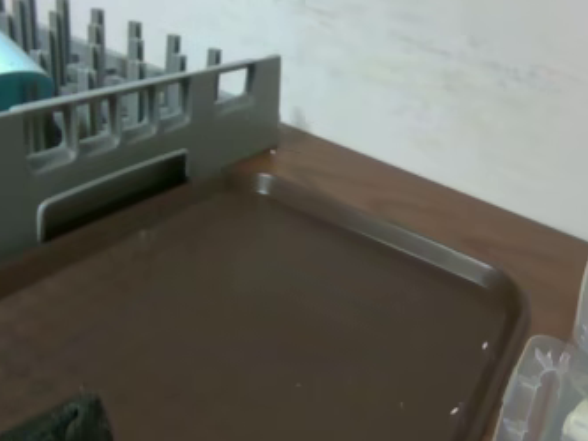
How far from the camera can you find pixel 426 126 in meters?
0.615

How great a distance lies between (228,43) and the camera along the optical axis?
728mm

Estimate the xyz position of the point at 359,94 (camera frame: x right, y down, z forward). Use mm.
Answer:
(76, -143, 650)

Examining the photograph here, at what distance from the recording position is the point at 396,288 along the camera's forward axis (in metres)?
0.436

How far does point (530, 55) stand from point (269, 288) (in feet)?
1.123

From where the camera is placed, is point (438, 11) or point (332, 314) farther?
point (438, 11)

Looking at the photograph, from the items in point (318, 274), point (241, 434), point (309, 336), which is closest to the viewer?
point (241, 434)

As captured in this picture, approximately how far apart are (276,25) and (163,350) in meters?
0.453

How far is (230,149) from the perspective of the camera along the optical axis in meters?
0.586

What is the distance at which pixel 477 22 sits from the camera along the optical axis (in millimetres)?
550

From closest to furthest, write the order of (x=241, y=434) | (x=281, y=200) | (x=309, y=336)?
(x=241, y=434)
(x=309, y=336)
(x=281, y=200)

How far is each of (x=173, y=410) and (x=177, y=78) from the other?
11.11 inches

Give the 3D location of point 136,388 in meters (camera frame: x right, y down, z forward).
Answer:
(-0.083, 0.091, 0.323)

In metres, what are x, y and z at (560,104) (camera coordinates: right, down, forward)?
(0.260, -0.114, 0.529)

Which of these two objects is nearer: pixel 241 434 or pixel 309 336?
pixel 241 434

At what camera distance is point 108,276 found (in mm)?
406

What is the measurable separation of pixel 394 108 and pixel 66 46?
1.239 ft

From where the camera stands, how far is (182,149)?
1.724 ft

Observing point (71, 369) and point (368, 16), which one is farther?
point (368, 16)

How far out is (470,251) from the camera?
504 mm

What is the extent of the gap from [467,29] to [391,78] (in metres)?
0.098

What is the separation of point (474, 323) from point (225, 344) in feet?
0.588

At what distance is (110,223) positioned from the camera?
0.452m
